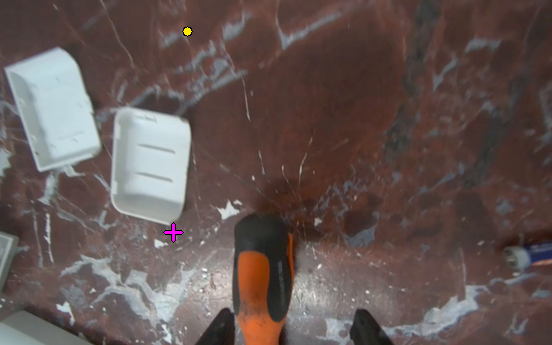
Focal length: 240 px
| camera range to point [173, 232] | 6 in |
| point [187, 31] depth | 5 in |
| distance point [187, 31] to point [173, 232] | 4 in |
